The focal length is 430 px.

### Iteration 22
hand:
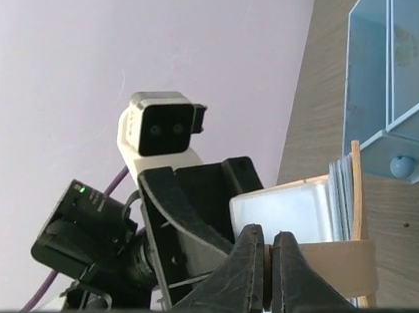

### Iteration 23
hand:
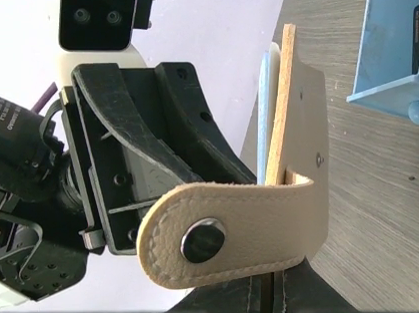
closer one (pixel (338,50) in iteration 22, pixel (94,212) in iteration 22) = pixel (94,212) in iteration 22
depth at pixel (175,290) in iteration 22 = 27 cm
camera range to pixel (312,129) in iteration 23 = 13 cm
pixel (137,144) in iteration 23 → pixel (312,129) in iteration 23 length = 11 cm
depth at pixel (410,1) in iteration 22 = 33 cm
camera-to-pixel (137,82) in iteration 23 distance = 25 cm
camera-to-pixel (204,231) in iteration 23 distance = 8 cm
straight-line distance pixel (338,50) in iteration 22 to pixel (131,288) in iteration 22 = 44 cm
